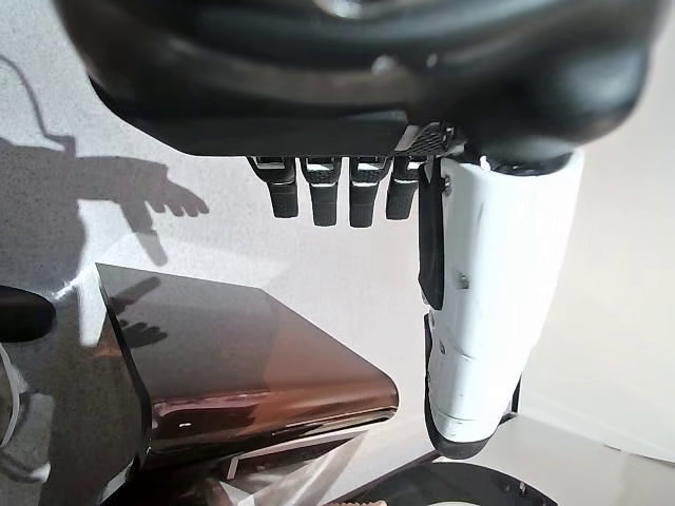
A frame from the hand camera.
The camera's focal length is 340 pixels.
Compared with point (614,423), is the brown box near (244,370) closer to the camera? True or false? true
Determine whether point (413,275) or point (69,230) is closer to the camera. point (69,230)
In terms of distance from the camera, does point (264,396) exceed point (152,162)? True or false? false
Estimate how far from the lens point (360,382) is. approximately 34.7 cm
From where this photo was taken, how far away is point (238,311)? approximately 44.3 cm
